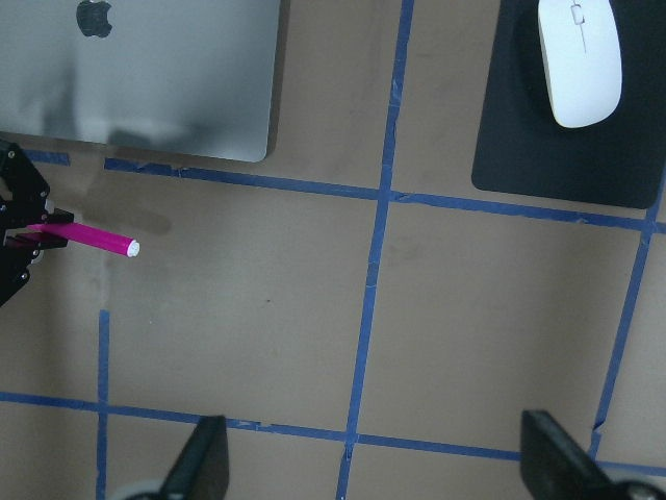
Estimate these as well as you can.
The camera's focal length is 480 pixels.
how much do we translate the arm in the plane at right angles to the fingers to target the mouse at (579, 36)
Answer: That's 179 mm right and 199 mm up.
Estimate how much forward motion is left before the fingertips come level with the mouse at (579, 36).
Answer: Still 242 mm.
